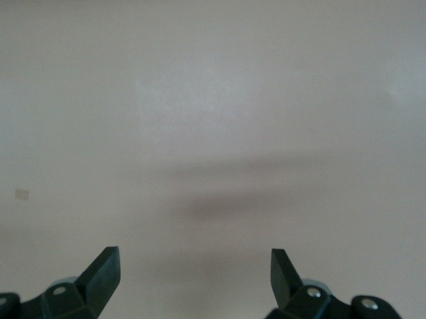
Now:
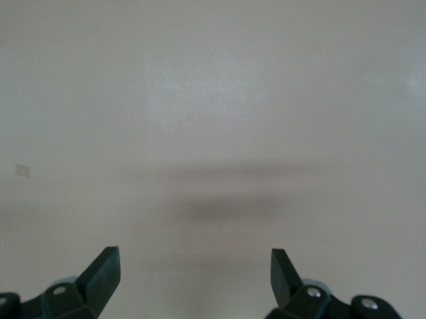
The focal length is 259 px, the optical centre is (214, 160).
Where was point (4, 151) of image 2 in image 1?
[3, 176]
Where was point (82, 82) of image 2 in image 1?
[75, 107]
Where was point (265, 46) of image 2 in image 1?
[251, 64]
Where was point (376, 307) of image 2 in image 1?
on the gripper
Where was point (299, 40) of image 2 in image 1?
[283, 56]
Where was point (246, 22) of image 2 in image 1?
[231, 42]
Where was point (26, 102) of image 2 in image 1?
[22, 129]
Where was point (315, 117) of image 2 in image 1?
[303, 129]
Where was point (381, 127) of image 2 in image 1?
[367, 136]
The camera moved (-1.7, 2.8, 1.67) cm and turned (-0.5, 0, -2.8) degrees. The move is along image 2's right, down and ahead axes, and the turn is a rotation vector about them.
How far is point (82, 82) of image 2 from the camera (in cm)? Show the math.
Same point in image 1: (75, 107)
Lens distortion: small
With the camera's turn undone = (75, 107) rotated by (0.5, 0, 2.8) degrees = (78, 98)
Parallax in y = 98 − 82 = 16 px
Pixels from centre = 98 − 160 = -62 px
Depth = (focal length × move down − pixels from centre × move ahead) ÷ parallax = (259 × 2.8 − (-62) × 1.67) ÷ 16 = (725.2 − (-103.54)) ÷ 16 = 828.74 ÷ 16 = 51.8 cm
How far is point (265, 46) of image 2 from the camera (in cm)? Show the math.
Same point in image 1: (251, 64)
Lens distortion: small
With the camera's turn undone = (251, 64) rotated by (0.5, 0, 2.8) degrees = (256, 63)
Parallax in y = 63 − 46 = 17 px
Pixels from centre = 63 − 160 = -97 px
Depth = (focal length × move down − pixels from centre × move ahead) ÷ parallax = (259 × 2.8 − (-97) × 1.67) ÷ 17 = (725.2 − (-161.99)) ÷ 17 = 887.19 ÷ 17 = 52.2 cm
